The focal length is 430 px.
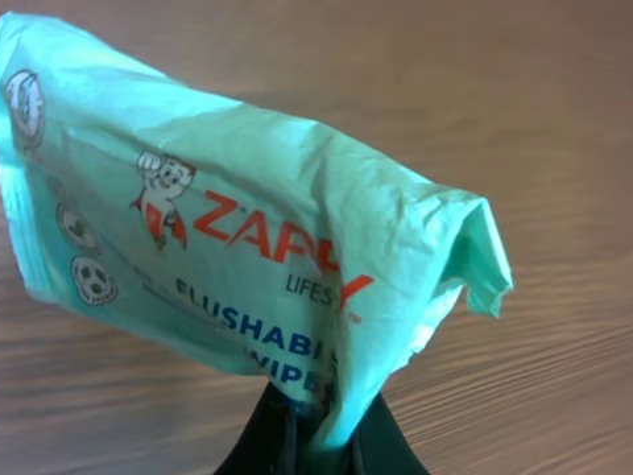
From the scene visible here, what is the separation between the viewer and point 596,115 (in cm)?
41.4

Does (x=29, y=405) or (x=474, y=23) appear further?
(x=474, y=23)

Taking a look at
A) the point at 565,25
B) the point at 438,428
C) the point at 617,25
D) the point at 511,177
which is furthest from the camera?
the point at 617,25

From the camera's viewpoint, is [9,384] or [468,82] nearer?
[9,384]

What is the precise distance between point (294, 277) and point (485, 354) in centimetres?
29.9

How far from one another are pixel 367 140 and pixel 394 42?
0.079m

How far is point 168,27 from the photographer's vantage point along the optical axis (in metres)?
0.235

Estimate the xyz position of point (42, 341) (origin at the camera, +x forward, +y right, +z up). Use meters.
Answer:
(0.202, -0.126, -0.048)

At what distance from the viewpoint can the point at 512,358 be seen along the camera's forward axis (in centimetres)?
33.9

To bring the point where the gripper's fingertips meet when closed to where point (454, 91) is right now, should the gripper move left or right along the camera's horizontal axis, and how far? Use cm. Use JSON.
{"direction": "right", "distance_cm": 10.3}

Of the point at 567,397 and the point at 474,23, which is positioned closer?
the point at 474,23

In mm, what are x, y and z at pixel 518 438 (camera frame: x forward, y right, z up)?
(337, 164, -163)

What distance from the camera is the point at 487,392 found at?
1.064ft

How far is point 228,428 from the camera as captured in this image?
236 mm

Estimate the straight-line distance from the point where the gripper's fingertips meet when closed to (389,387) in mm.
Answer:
206

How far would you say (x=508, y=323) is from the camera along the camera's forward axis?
1.110ft

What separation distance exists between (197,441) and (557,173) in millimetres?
360

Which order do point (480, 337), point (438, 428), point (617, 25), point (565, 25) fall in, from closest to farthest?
point (438, 428)
point (480, 337)
point (565, 25)
point (617, 25)

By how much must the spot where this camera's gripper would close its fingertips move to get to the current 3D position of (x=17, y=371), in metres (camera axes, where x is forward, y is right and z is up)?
(0.102, -0.138, -0.026)

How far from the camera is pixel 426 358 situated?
299mm

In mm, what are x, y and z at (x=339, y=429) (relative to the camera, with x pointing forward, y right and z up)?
(66, 4, -30)

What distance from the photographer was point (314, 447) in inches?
2.47

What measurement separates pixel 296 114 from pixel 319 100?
0.020 metres

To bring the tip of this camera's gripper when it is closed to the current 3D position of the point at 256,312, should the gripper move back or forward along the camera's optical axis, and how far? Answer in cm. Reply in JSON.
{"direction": "back", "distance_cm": 2.0}

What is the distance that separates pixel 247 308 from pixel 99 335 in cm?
16.9

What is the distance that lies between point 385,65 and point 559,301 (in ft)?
0.837

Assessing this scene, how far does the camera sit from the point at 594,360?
0.388 meters
